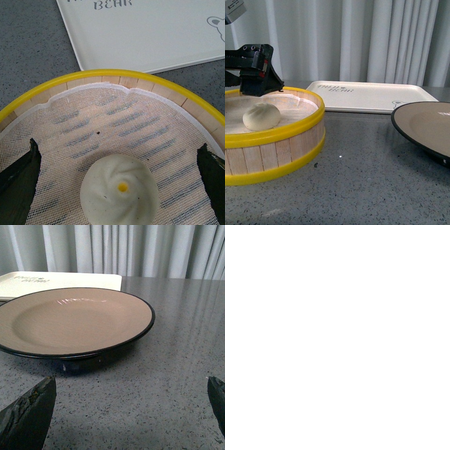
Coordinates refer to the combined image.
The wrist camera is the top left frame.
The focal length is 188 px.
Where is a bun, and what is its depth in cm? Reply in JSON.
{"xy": [120, 196], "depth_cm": 12.0}
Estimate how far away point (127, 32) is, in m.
0.308
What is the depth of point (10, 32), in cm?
29.9
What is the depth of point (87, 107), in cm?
18.9
